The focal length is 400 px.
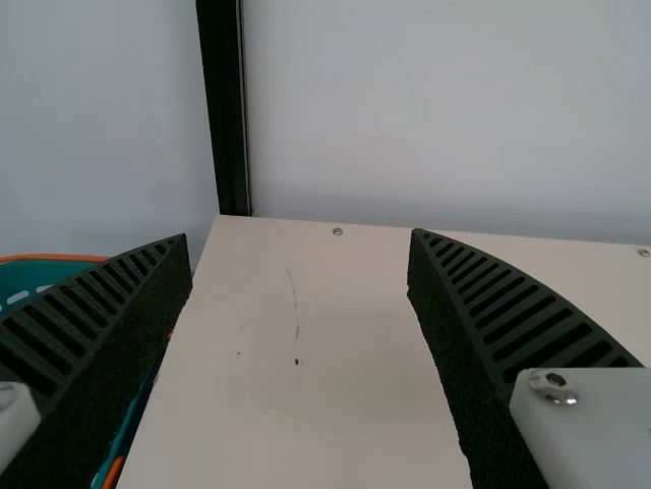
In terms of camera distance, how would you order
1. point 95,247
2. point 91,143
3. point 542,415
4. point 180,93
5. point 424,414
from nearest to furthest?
point 542,415, point 424,414, point 180,93, point 91,143, point 95,247

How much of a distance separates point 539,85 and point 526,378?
0.505m

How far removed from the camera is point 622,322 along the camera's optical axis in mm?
459

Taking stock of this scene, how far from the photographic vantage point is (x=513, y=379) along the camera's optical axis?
7.9 centimetres

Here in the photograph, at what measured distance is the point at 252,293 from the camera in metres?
0.448

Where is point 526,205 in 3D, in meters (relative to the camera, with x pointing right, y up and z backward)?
(0.298, 0.049, -0.587)

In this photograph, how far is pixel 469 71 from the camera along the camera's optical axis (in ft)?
1.521

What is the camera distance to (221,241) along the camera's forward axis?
0.506 meters

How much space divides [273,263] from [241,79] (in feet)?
0.699

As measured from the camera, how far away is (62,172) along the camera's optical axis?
56.4 centimetres

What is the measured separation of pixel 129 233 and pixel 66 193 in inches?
4.17

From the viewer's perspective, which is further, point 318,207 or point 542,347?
point 318,207

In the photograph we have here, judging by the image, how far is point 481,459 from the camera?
0.080m

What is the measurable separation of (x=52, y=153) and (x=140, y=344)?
0.569 metres

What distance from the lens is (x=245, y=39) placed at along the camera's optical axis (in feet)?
1.453

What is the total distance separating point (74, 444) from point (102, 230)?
25.32 inches

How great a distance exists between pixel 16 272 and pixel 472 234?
0.619m

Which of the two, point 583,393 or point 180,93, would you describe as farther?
point 180,93

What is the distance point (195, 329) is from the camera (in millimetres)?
408

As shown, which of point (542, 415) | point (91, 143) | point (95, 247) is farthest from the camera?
point (95, 247)

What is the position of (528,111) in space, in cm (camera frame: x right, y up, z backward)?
(25.4, 15.9, -49.4)

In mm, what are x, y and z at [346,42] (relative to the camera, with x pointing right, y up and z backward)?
(23, 220, -444)
